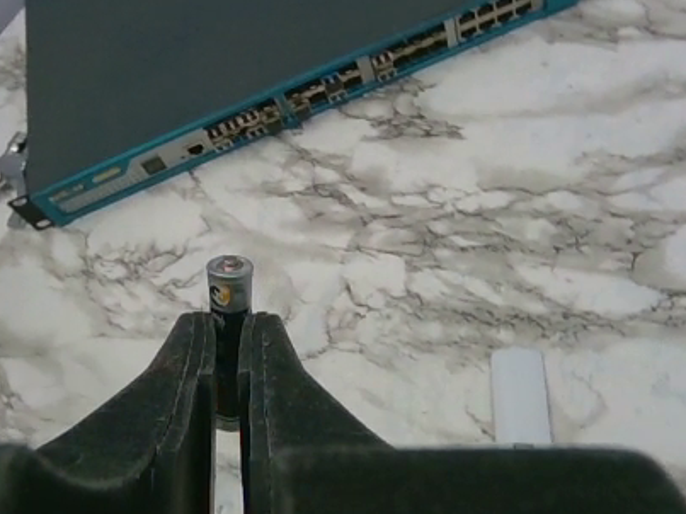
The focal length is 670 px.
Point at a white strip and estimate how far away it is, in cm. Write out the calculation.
Pixel: (520, 387)
Edge pixels: (492, 398), (546, 395)
Span in pixels = √((546 - 492)² + (398 - 395)²) = 54 px
True span ≈ 2.8 cm
Distance = focal length × true span / span in pixels = 670 × 2.8 / 54 = 34.7 cm
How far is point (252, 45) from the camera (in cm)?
52.7
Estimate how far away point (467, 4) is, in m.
0.472
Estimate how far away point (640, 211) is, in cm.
39.4
